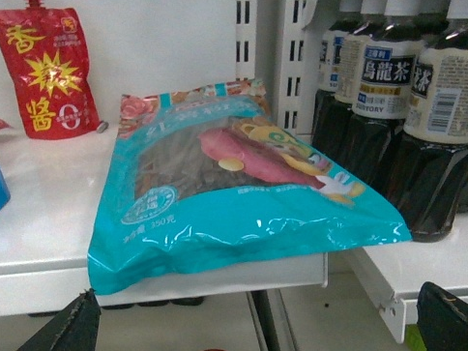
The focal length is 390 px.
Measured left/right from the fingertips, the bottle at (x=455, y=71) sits 18 cm to the right.
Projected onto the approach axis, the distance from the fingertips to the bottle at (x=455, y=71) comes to 24 cm.
